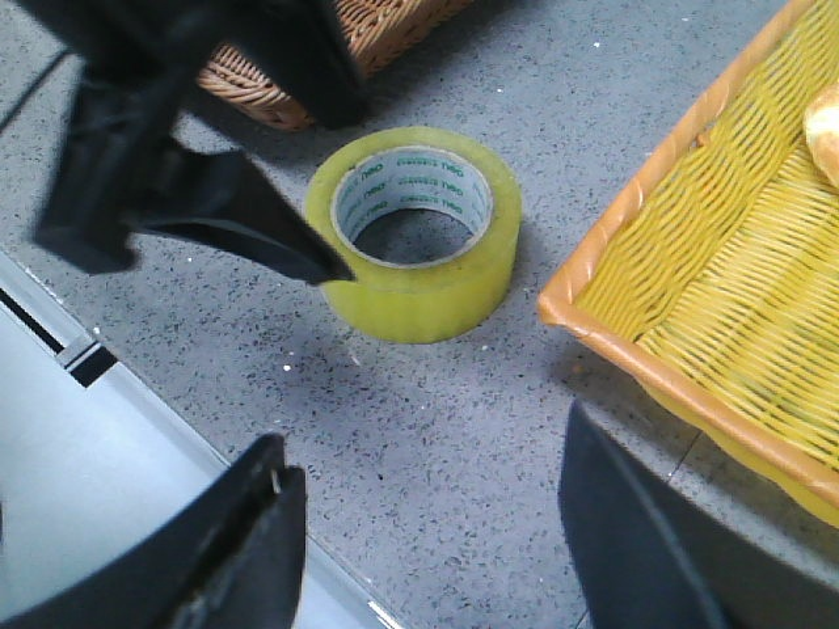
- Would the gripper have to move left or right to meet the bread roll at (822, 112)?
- Right.
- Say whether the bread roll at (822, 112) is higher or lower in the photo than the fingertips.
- Higher.
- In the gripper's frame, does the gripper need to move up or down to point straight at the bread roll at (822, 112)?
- Up.
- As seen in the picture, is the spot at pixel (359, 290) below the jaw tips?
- No.
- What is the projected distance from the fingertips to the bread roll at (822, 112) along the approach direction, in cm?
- ~27.6cm.
